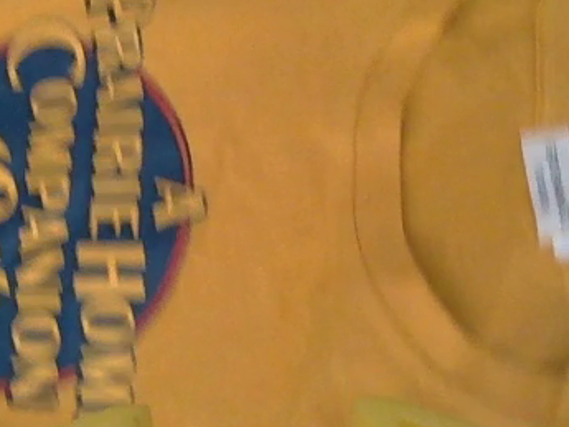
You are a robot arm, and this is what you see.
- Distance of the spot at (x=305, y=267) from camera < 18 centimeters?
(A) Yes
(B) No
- B
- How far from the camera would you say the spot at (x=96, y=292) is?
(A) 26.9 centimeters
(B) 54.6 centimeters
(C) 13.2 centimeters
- A
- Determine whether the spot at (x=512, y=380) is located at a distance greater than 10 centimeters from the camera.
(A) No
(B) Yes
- B
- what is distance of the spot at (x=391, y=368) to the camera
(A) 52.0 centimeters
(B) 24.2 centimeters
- B
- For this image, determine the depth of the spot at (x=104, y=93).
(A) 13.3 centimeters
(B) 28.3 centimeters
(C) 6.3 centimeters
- B
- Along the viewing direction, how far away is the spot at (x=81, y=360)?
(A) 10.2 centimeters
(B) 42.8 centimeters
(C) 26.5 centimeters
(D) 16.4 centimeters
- C
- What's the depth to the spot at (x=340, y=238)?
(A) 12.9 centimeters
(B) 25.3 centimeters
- B
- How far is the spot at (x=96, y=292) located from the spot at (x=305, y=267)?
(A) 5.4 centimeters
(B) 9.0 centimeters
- B
